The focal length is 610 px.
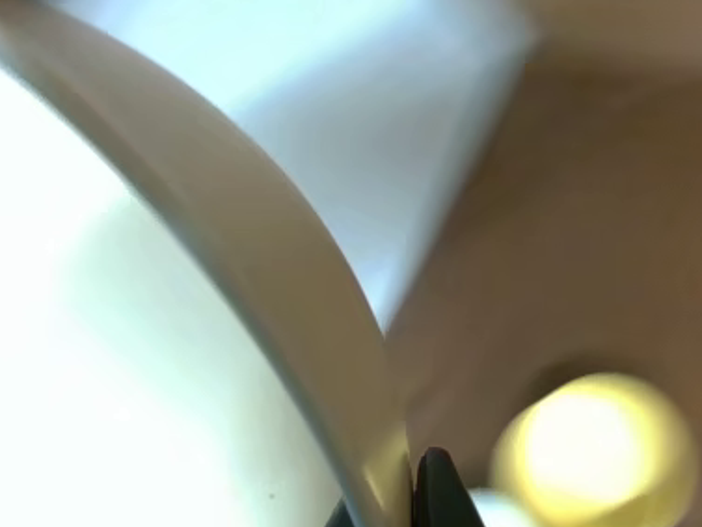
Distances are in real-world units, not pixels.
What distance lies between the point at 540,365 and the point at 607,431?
8.0 centimetres

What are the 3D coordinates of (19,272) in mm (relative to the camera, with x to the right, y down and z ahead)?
(-71, 2, 136)

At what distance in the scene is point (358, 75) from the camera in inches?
18.70

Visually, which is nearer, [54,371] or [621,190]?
[54,371]

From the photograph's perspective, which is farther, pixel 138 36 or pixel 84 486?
pixel 138 36

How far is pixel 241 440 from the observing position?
0.439 ft

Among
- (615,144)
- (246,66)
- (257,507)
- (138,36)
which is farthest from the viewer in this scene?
(615,144)

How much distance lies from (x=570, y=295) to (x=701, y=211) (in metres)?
0.122

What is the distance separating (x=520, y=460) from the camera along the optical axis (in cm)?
48.7

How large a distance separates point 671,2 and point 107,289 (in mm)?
496

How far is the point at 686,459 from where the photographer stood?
0.406 m

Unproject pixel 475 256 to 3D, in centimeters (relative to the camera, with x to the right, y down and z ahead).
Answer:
(12.4, -0.7, 59.1)

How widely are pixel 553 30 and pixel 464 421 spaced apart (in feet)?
1.228

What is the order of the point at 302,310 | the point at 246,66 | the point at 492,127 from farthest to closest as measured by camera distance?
1. the point at 492,127
2. the point at 246,66
3. the point at 302,310

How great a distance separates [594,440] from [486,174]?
0.266 metres

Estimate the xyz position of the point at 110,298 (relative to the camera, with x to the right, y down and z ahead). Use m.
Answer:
(-0.053, 0.008, 0.138)

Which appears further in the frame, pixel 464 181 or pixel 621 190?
pixel 464 181

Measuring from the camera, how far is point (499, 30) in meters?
0.531

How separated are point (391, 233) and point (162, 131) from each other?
48.2 centimetres

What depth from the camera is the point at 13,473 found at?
0.143 metres

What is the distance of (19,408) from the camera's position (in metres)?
0.142

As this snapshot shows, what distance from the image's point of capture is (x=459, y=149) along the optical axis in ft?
1.824

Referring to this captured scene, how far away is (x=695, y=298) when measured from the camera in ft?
1.421
